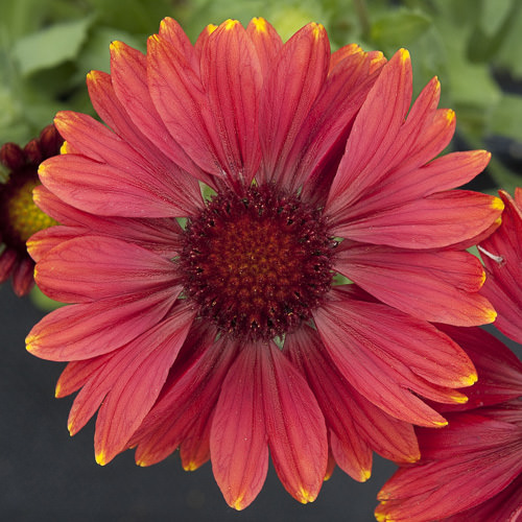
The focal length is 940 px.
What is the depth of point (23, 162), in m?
0.166
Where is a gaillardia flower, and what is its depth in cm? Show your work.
Location: (261, 257)
Endpoints: (223, 23), (299, 499)
Apparent size = sqrt((299 - 223)**2 + (499 - 23)**2) = 482 px
Real size ~ 7.6 cm
Depth = focal length * real size / apparent size = 940 * 7.6 / 482 = 14.8 cm
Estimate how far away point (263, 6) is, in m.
0.190
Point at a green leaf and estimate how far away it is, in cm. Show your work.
Location: (50, 45)
Endpoints: (18, 62), (93, 19)
Apparent size = sqrt((93 - 18)**2 + (62 - 19)**2) = 86 px
Real size ~ 1.9 cm
Depth = focal length * real size / apparent size = 940 * 1.9 / 86 = 20.8 cm
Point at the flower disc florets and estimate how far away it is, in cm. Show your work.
Location: (257, 261)
Endpoints: (185, 281), (334, 242)
Apparent size = sqrt((334 - 185)**2 + (281 - 242)**2) = 154 px
Real size ~ 2.6 cm
Depth = focal length * real size / apparent size = 940 * 2.6 / 154 = 15.9 cm
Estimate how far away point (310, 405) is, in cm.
14.9
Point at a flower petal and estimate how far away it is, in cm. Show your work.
Location: (426, 221)
Endpoints: (332, 232), (501, 209)
Apparent size = sqrt((501 - 332)**2 + (232 - 209)**2) = 171 px
Real size ~ 2.6 cm
Depth = focal length * real size / apparent size = 940 * 2.6 / 171 = 14.3 cm
